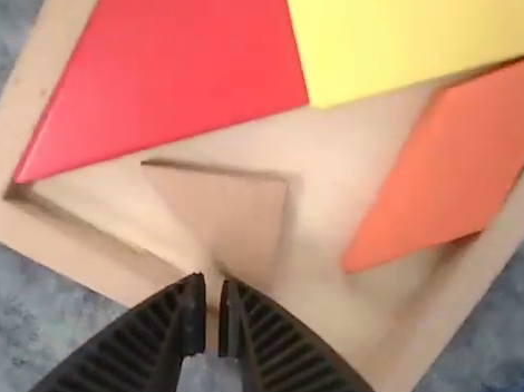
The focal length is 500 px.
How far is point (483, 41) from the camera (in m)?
0.108
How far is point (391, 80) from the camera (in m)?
0.109
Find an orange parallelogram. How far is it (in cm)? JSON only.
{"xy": [453, 163], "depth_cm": 11.4}
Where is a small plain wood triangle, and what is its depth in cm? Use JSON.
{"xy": [224, 214], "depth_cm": 12.0}
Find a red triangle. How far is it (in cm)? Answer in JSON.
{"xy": [175, 51], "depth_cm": 10.7}
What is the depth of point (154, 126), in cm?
11.0
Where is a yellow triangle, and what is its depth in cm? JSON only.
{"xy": [408, 7], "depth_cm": 10.6}
